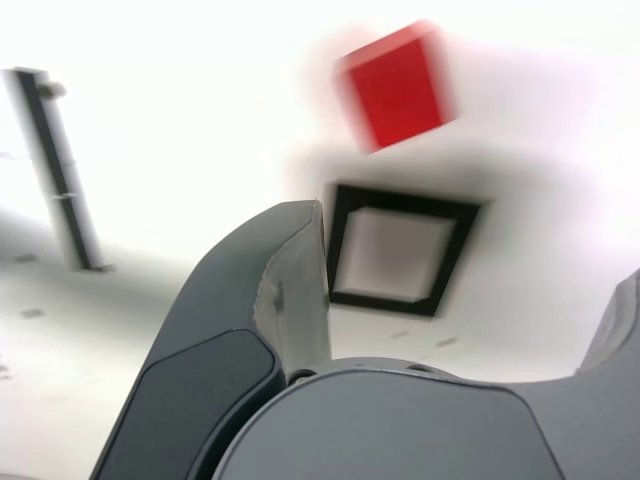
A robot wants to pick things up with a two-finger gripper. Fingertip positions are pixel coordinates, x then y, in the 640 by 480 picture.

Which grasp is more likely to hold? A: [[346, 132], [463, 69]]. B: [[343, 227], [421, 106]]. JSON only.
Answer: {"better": "A", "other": "finger_hits_object"}

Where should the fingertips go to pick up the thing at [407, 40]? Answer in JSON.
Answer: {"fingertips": [[337, 105], [454, 55]]}

